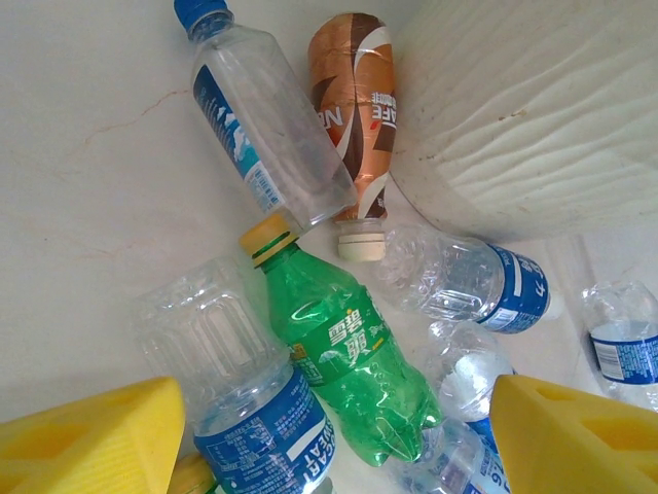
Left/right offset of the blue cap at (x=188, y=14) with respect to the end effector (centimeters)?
left: 8.8 cm

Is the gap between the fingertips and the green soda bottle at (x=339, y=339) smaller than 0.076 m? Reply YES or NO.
NO

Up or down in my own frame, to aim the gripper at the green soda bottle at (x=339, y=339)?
down

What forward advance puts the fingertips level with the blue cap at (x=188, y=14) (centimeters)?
around 20.7 cm

